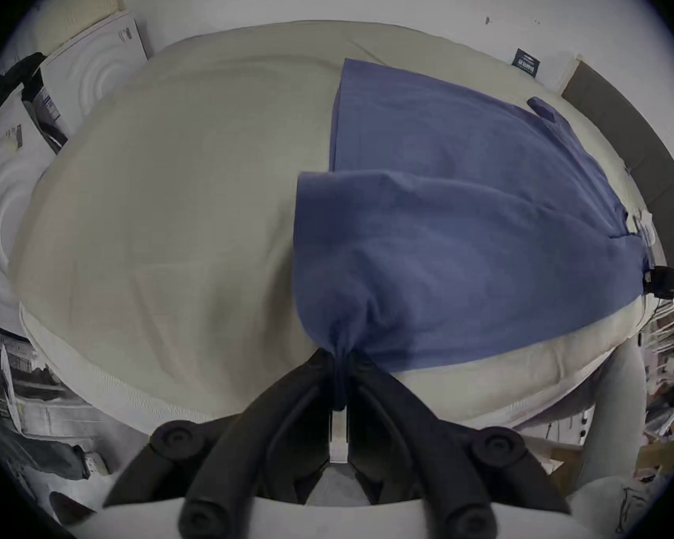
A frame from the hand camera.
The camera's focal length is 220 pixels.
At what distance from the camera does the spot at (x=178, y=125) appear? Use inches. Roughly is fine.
7 inches

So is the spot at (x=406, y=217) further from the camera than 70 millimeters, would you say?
yes

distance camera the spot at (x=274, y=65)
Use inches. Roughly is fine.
9 inches

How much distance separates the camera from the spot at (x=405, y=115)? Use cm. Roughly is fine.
19 centimeters

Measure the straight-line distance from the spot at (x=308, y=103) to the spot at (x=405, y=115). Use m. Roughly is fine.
0.11 meters

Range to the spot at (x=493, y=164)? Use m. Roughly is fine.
0.19 meters

